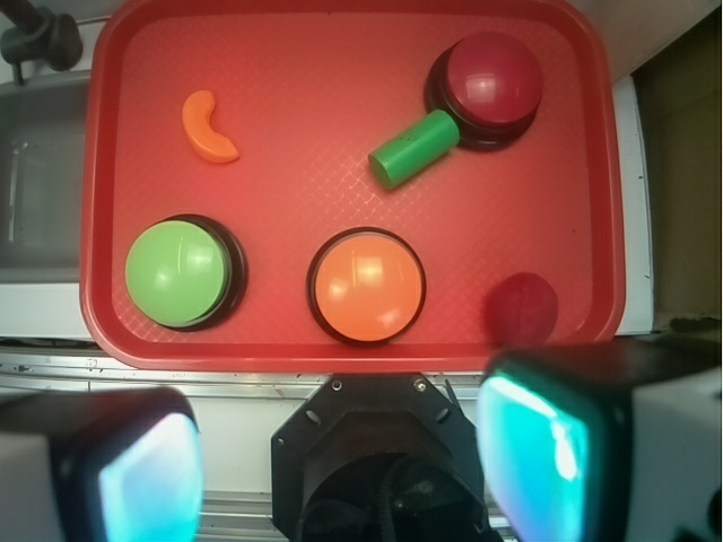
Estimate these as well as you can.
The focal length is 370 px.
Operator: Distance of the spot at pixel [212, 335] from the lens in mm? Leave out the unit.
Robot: 292
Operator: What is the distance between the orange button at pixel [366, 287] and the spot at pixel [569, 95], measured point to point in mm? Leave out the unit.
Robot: 241
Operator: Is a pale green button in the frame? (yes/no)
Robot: yes
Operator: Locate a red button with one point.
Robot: [491, 80]
